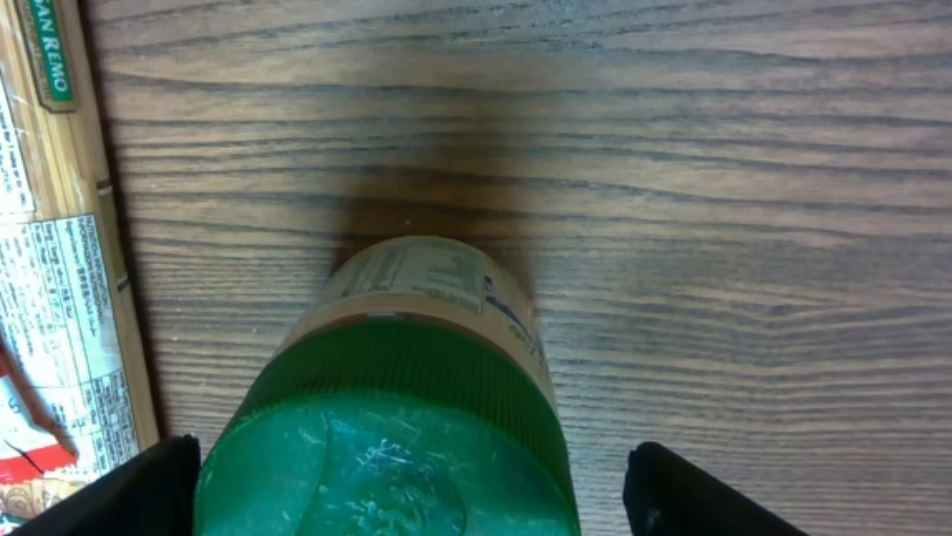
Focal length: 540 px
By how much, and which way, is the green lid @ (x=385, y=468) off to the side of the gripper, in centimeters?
0.4 cm left or so.
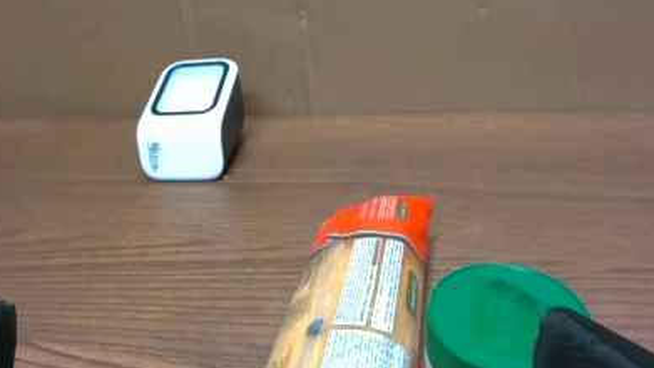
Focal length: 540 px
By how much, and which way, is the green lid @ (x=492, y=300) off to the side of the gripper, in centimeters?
9.3 cm right or so.
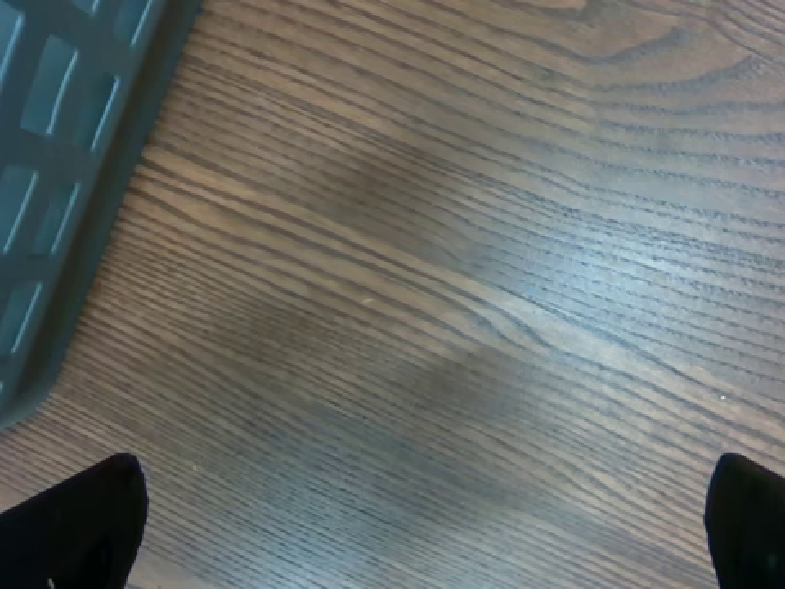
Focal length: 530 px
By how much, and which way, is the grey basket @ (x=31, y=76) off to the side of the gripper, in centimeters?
10.0 cm left or so.
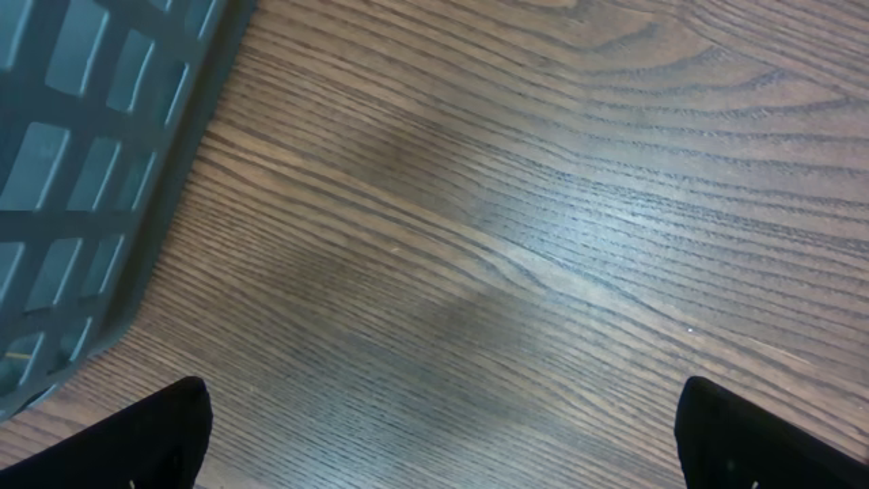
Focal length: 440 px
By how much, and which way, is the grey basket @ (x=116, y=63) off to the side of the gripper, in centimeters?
10.0 cm left or so.
